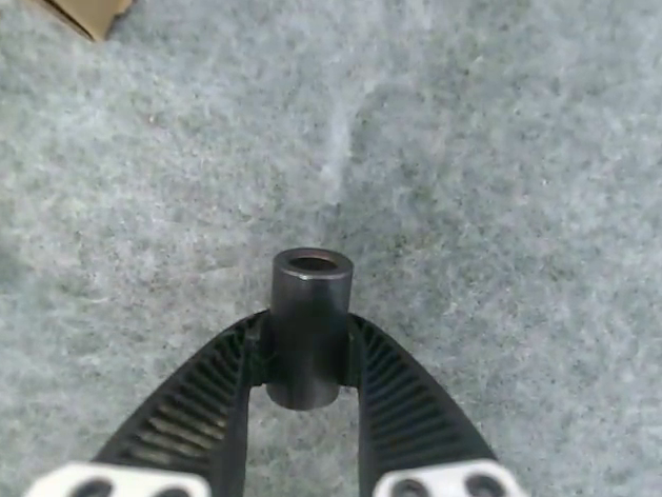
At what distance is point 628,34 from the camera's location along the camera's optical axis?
0.145 meters

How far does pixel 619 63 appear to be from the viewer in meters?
0.145

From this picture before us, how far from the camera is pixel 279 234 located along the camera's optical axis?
5.53 inches

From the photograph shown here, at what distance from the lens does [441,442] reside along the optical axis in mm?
85

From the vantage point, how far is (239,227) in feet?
0.457

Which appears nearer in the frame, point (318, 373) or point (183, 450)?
point (183, 450)

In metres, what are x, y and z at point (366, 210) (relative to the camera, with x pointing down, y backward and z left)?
(-0.011, -0.142, -0.011)

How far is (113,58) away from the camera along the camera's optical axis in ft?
0.438

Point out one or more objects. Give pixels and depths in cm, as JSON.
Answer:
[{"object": "dark steel sleeve", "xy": [312, 298], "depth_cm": 11.0}]

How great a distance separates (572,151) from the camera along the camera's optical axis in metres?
0.146

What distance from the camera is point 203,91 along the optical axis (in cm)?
13.6

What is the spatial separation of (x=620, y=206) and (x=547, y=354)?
0.167ft

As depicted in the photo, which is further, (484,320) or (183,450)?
(484,320)

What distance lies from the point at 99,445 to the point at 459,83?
0.151 meters

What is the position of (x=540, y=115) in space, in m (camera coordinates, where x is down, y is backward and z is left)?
(-0.040, -0.144, -0.063)

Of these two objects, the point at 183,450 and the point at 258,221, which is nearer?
the point at 183,450

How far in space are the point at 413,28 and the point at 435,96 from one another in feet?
0.066
